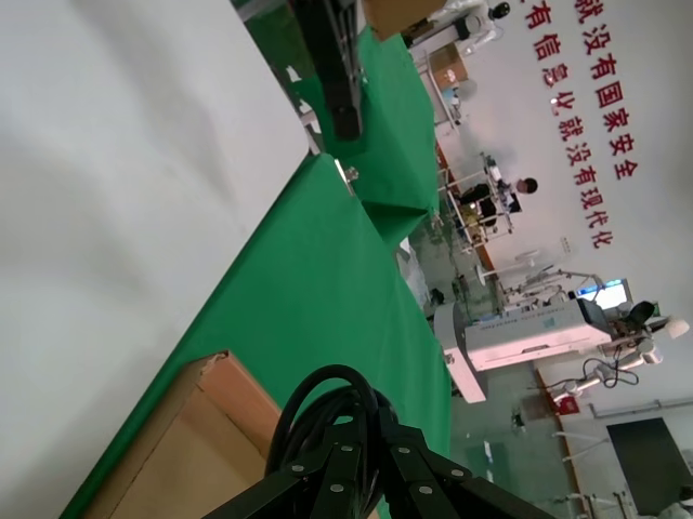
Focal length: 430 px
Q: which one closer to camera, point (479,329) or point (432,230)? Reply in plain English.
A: point (479,329)
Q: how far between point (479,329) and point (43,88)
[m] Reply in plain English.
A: Straight line: 3.12 meters.
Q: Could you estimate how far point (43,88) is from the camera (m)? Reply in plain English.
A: Looks like 0.32 meters.
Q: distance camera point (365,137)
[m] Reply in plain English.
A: Estimated at 1.25 meters.
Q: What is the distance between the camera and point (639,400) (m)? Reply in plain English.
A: I'd say 6.50 meters.
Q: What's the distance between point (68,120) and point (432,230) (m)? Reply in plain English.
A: Just about 4.59 meters.
